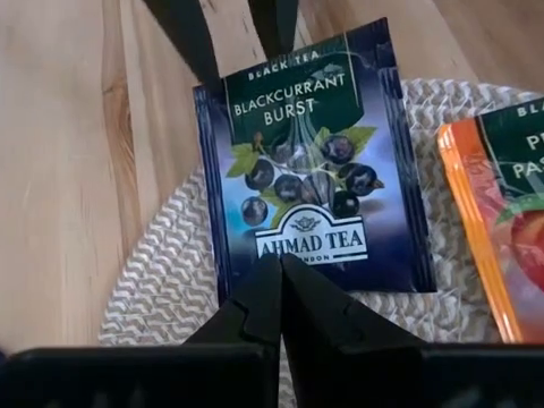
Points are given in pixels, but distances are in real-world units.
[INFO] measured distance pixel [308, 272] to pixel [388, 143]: 4 cm.
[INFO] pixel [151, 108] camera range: 14 cm.
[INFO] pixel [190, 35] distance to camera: 10 cm.
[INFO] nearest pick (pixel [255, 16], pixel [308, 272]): Pixel [308, 272].
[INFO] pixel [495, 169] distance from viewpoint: 9 cm.
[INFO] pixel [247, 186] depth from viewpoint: 11 cm.
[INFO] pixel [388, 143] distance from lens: 10 cm.
